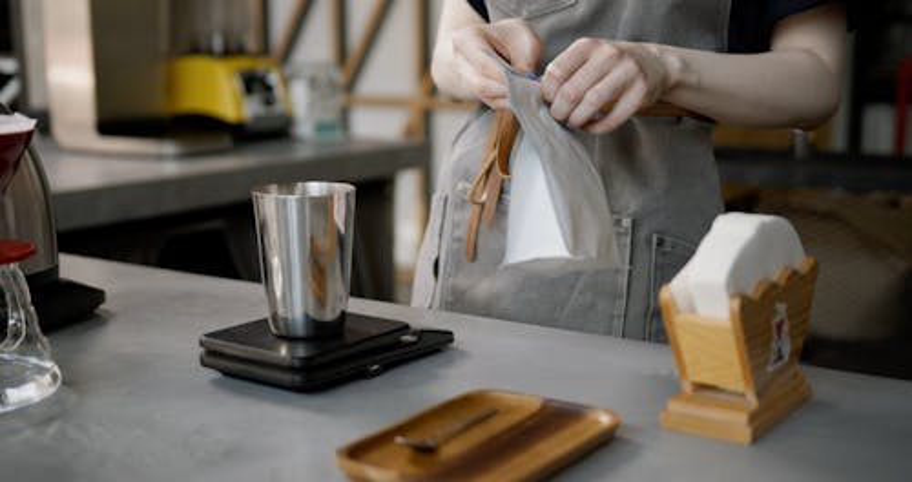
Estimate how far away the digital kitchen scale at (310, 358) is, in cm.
99.1
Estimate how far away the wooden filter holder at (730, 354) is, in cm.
84.4
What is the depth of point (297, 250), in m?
0.974
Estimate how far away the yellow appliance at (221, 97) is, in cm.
301.4
